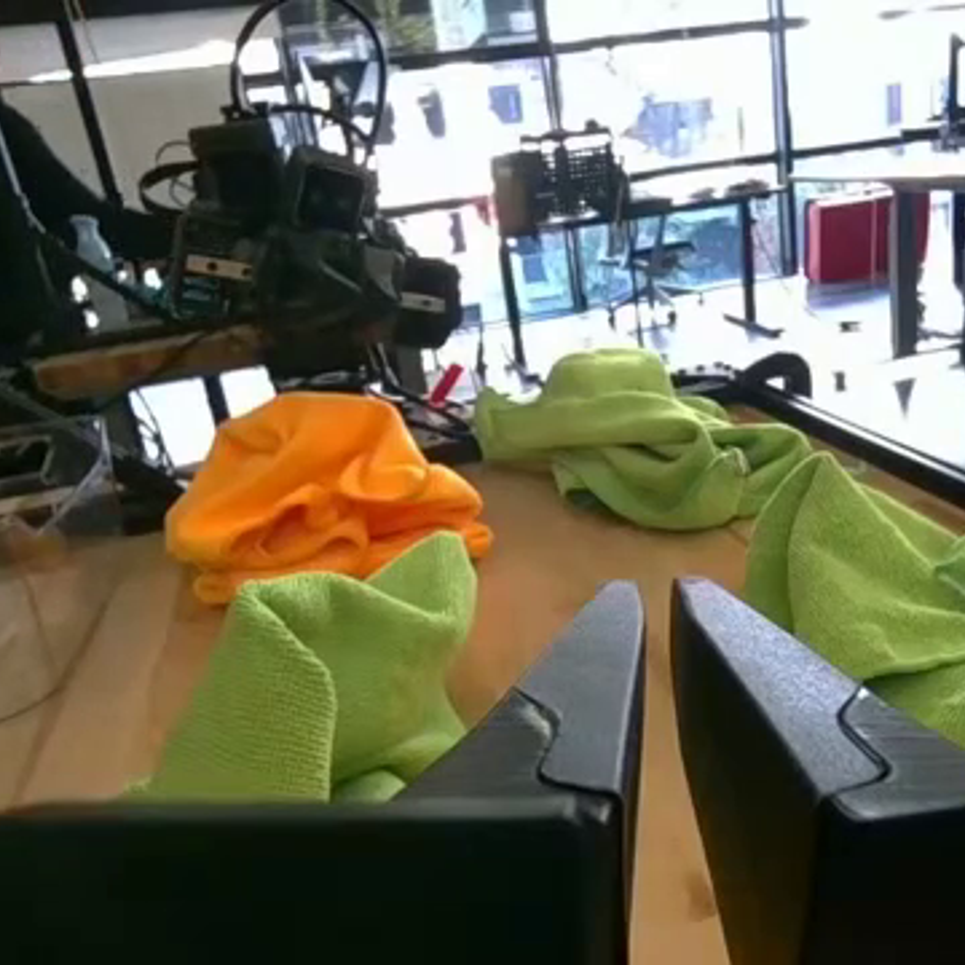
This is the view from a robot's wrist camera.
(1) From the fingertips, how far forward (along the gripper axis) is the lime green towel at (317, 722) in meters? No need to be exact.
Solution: 0.11
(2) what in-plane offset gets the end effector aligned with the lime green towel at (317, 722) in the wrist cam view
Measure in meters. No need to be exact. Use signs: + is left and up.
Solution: (0.09, -0.09)
